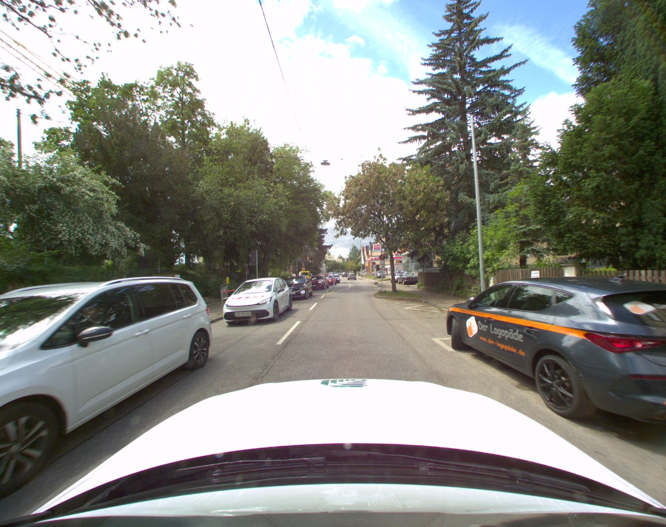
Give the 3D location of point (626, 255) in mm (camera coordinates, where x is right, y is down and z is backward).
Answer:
(6508, -178, -6088)

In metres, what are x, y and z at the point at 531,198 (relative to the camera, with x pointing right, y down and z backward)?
(5.05, -1.62, -7.07)

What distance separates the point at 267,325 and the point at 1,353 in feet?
20.7

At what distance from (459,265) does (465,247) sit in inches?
49.2

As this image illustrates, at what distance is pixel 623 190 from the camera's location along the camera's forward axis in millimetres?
5914

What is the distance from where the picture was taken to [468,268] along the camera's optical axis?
13.4 metres

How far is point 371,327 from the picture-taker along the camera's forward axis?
778 centimetres

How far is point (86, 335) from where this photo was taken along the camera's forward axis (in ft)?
9.76

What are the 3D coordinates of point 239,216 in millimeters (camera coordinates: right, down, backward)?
(-6164, -3011, -18888)

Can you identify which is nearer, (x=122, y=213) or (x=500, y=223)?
(x=500, y=223)

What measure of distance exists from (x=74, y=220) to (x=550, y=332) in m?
14.6

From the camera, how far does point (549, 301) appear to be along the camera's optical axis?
3215mm

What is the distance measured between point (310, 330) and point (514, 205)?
29.7 feet

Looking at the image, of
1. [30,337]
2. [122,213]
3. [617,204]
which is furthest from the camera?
[122,213]

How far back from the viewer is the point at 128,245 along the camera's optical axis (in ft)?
50.5

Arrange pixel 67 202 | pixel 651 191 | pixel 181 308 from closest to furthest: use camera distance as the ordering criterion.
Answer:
pixel 181 308
pixel 651 191
pixel 67 202

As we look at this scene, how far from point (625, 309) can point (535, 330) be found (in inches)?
32.9

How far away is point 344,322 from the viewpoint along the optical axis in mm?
8565

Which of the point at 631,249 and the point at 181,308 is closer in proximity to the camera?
the point at 181,308

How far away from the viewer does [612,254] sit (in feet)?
21.2

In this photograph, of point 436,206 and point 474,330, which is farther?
point 436,206

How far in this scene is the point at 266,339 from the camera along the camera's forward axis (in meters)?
6.60

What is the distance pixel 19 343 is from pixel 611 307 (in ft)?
17.7
